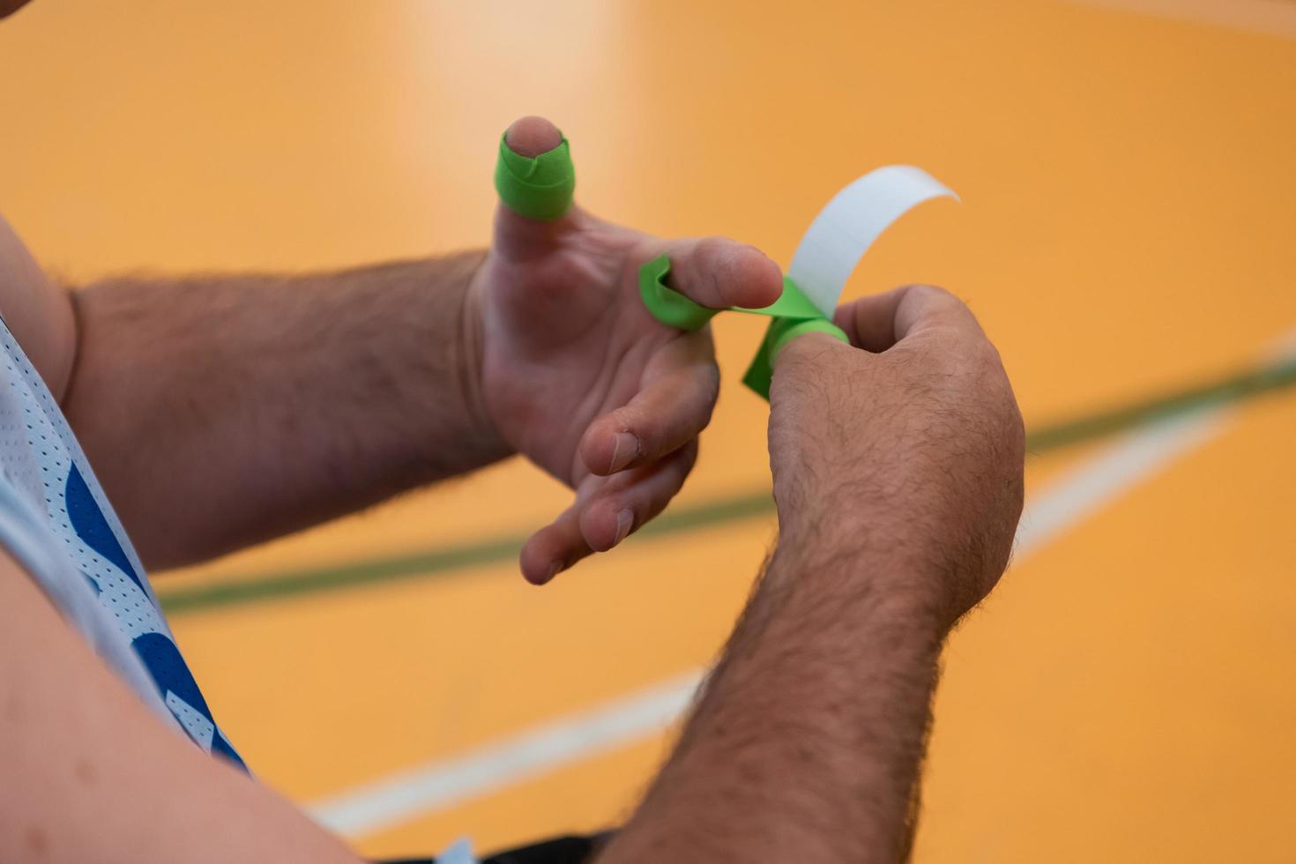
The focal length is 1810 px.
Distance of the white tape at [855, 228] from the lens, in m? Round it.
approximately 0.57 m

